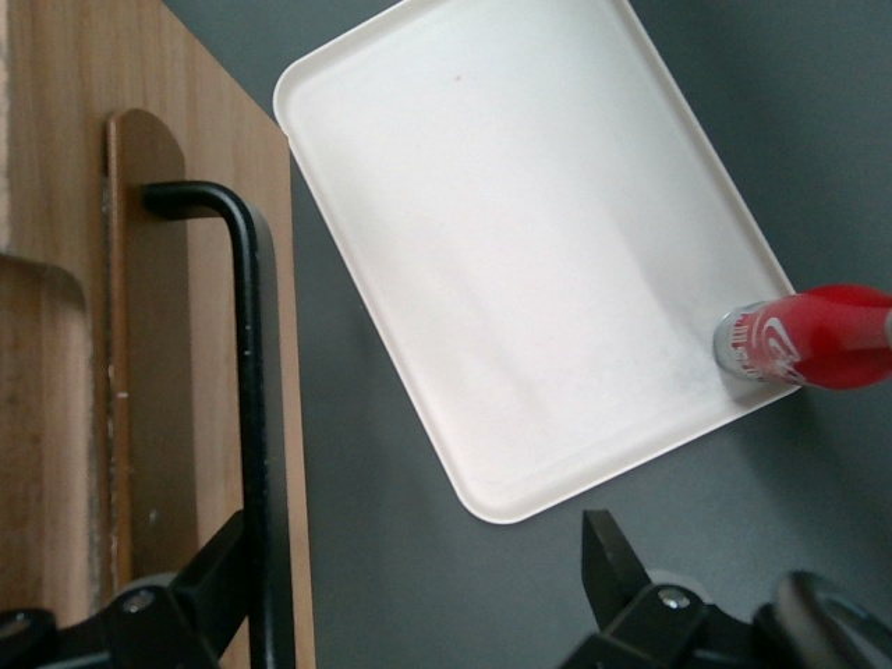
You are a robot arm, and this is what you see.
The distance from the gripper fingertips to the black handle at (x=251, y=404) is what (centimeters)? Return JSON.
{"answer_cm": 5.8}

